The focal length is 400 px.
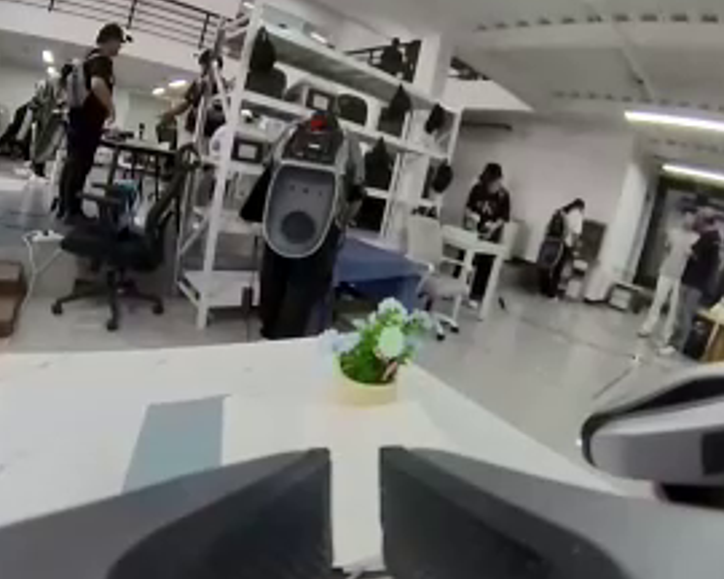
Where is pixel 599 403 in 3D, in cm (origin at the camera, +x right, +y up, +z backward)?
(164.5, -81.8, -255.8)

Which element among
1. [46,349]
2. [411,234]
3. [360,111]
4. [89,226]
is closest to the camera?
[46,349]

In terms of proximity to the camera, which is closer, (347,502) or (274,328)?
(347,502)

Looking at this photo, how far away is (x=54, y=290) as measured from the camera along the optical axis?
2234mm

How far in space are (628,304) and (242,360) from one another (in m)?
6.55

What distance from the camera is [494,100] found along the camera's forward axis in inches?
198.03

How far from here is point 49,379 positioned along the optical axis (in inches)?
18.44

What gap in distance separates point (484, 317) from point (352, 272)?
2.15 metres

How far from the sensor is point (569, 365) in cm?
317.0

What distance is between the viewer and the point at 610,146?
4.80 m

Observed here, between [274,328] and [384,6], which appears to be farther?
[384,6]

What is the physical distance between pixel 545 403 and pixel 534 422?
0.32 metres

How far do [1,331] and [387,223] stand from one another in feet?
10.41

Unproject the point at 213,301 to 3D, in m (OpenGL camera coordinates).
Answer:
(-0.937, -0.084, -2.464)

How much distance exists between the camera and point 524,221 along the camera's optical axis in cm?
540.5

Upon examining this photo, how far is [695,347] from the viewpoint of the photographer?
3948 mm

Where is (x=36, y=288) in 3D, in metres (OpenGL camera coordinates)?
(-2.061, -0.027, -2.161)

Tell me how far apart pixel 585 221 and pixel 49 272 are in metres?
5.92

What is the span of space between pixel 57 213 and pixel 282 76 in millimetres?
2284

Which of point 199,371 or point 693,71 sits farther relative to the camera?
point 693,71

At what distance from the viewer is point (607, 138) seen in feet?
15.80

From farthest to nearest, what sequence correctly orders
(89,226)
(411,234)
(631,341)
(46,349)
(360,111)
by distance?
(631,341) > (411,234) > (360,111) > (89,226) > (46,349)

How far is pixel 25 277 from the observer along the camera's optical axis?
206.7cm
